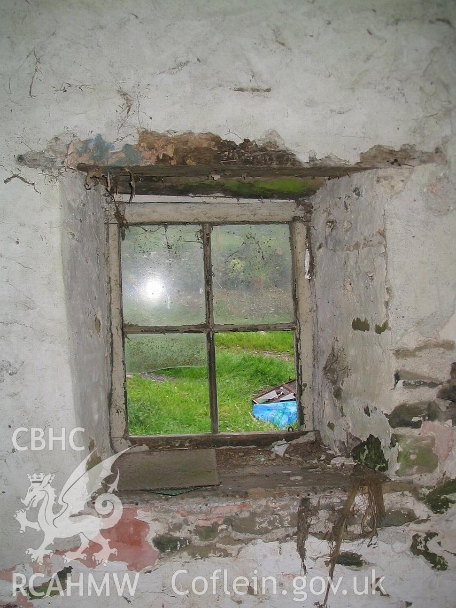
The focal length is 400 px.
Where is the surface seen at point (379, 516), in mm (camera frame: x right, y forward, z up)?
(484, 1291, -678)

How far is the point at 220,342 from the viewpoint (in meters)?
3.72

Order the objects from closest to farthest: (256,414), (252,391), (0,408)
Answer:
(0,408), (256,414), (252,391)

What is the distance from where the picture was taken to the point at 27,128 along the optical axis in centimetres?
117

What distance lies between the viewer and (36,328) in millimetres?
1183

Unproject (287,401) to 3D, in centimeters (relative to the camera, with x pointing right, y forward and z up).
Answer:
(33, 225, -54)

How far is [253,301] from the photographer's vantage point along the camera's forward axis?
1.70 m

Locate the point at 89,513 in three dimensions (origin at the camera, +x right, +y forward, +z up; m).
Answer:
(-0.42, 1.23, -0.64)

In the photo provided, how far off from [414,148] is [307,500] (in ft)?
3.81

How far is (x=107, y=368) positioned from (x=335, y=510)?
95 cm

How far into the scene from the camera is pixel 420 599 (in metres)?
1.34

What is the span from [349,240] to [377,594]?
118 centimetres

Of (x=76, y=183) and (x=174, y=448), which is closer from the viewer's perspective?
(x=76, y=183)

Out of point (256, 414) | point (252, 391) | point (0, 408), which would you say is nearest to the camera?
point (0, 408)

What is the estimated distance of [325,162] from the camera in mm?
1256

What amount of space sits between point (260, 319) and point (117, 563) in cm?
99

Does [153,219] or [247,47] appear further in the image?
[153,219]

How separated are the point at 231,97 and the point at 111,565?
1.50 m

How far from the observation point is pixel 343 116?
1248 millimetres

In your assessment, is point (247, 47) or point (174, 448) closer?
point (247, 47)

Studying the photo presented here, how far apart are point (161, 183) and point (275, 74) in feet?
1.76

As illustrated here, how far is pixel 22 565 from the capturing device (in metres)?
1.22

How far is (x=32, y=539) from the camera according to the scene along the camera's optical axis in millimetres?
1203
